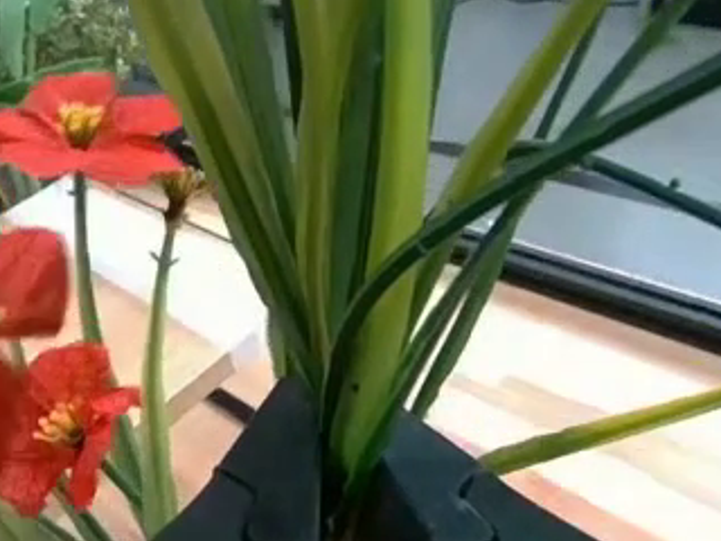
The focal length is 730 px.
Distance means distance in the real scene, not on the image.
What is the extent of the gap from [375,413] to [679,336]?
1.306 ft

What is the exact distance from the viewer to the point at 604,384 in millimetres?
421

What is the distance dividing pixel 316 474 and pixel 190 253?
263mm

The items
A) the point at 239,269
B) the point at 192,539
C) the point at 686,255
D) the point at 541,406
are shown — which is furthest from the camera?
the point at 686,255

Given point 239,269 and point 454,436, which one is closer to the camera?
point 239,269

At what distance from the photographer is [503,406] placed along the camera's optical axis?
1.369 feet

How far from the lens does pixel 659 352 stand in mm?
434

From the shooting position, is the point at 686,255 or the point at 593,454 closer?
the point at 593,454

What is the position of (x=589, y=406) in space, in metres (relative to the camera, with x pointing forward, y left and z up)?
(0.410, -0.121, -0.074)

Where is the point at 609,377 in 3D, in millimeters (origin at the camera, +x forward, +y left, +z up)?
(424, -136, -60)

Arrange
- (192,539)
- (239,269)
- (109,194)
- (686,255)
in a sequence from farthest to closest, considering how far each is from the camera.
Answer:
(686,255) → (109,194) → (239,269) → (192,539)

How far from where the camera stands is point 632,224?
1.939m

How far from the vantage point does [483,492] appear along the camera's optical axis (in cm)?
7.2

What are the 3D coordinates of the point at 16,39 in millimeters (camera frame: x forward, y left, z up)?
(439, 218, 147)

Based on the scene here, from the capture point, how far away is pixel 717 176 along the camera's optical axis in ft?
6.686

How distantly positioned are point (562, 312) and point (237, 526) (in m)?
0.430

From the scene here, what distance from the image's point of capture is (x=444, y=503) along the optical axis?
69mm

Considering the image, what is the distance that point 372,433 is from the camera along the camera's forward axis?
0.278 ft

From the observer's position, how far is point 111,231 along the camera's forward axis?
341mm

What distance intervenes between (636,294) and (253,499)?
1.418 feet

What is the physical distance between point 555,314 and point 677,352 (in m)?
0.071

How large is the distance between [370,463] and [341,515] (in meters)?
0.013
